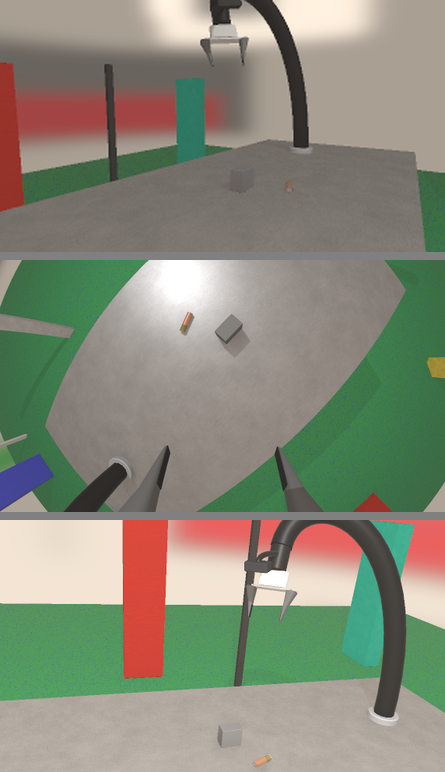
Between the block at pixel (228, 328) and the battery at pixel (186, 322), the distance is 11.3 centimetres.
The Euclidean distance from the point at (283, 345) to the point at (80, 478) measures 248.5 centimetres.
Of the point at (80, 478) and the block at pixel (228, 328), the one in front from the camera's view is the block at pixel (228, 328).
